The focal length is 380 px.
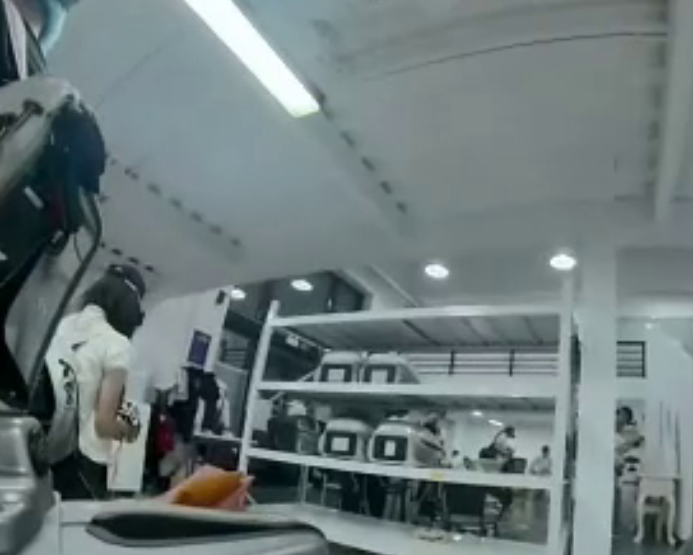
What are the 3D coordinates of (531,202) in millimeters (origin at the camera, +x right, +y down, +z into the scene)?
(1290, -609, 2647)

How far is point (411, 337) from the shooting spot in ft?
8.44

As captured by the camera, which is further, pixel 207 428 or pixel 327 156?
pixel 207 428

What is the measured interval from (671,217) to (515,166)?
1.15 metres

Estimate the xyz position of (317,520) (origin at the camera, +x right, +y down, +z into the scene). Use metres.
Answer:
(-0.295, 1.481, 2.246)

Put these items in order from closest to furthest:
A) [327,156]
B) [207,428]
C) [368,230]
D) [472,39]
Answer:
1. [472,39]
2. [327,156]
3. [368,230]
4. [207,428]

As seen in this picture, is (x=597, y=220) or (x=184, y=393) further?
(x=184, y=393)

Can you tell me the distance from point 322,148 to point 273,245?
6.058ft

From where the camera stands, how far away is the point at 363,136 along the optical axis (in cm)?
261.1

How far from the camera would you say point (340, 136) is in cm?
266.1

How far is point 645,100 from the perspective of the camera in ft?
5.20

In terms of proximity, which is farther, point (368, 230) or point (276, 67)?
point (368, 230)

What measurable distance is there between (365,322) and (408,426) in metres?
0.69

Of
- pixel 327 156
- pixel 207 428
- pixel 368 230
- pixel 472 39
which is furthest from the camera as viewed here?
pixel 207 428

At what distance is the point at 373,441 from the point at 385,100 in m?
1.98

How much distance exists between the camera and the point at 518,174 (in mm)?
2444

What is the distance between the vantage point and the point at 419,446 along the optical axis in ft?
6.66

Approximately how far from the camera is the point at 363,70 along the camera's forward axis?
2.15 m

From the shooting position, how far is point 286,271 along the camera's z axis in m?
4.20

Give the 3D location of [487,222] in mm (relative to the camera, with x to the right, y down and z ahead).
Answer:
(1033, -452, 2860)

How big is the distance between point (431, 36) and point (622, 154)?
129.7 cm

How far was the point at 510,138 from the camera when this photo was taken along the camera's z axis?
2.22 meters

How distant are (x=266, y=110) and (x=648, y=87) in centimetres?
222.6
